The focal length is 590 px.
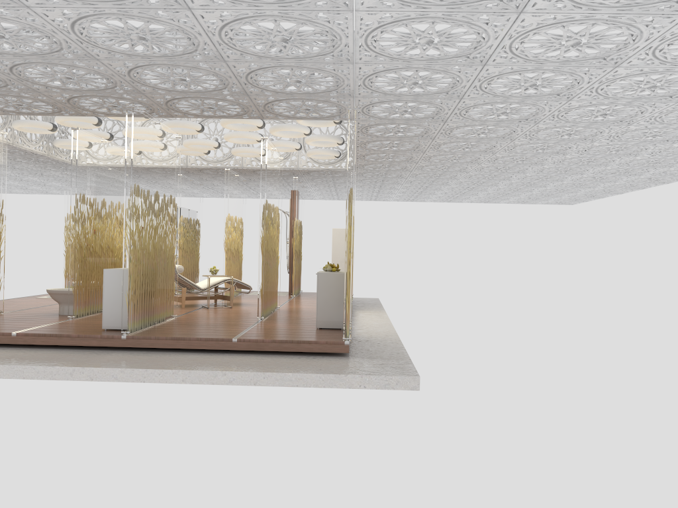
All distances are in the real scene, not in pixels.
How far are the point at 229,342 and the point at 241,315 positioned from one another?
2470 millimetres

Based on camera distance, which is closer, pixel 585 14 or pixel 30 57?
pixel 585 14

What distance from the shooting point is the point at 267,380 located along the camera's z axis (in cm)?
555

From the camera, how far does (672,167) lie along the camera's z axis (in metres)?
11.4

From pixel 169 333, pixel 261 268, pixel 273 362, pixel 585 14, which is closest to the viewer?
pixel 585 14

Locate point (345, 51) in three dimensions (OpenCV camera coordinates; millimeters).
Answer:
(62, -1819, 5264)

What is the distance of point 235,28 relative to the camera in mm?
4789

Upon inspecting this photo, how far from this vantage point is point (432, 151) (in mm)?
10217

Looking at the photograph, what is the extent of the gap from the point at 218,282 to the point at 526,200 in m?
12.0

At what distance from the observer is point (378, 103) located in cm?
707

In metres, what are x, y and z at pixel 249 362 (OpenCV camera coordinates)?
(-0.91, 1.12, 6.01)

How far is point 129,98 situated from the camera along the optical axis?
23.2 ft

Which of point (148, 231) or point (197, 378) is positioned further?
point (148, 231)

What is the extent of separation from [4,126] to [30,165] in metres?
2.92

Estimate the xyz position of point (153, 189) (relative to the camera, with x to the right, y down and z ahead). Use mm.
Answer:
(-2306, -805, 7318)

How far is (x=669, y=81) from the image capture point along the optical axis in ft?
19.4

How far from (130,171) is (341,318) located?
3.10 meters

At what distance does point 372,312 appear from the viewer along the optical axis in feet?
37.6

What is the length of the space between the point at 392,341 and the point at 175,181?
3.71 meters

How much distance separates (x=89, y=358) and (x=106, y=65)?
297cm

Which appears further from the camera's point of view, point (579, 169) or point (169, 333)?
point (579, 169)

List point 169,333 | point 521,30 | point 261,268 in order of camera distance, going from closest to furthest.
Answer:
point 521,30, point 169,333, point 261,268

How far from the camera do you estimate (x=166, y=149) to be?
7.77 m
